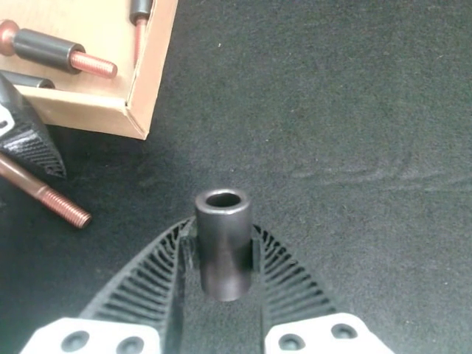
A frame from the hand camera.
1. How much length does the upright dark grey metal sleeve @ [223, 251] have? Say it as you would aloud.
Four centimetres
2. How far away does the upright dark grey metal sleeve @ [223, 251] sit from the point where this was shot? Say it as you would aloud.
Eleven centimetres
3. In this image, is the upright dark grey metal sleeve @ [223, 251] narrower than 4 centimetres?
Yes
